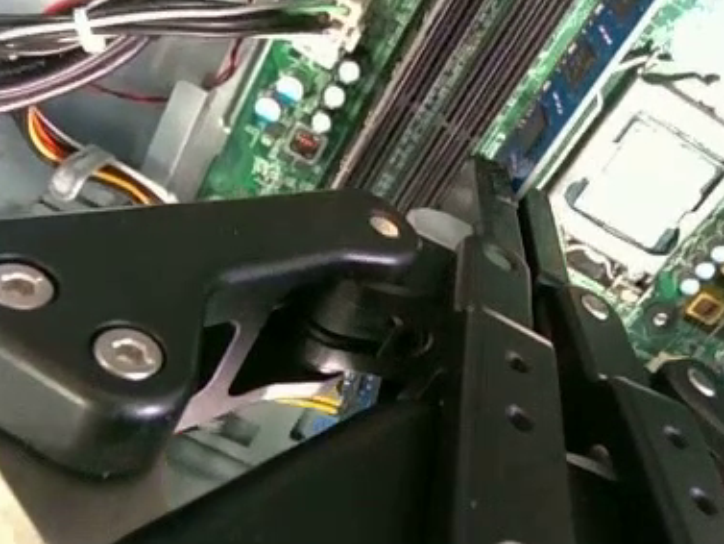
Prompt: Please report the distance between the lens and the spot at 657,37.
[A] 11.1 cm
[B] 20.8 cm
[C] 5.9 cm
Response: B

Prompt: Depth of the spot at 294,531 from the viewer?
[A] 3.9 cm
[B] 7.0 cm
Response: B

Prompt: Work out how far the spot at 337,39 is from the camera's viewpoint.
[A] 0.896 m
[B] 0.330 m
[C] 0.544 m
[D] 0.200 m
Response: D

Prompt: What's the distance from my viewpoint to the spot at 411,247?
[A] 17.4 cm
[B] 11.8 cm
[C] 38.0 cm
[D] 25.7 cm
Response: B

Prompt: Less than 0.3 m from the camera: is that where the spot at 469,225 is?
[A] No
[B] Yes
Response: B

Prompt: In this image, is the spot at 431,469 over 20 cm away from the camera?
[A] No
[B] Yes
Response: A

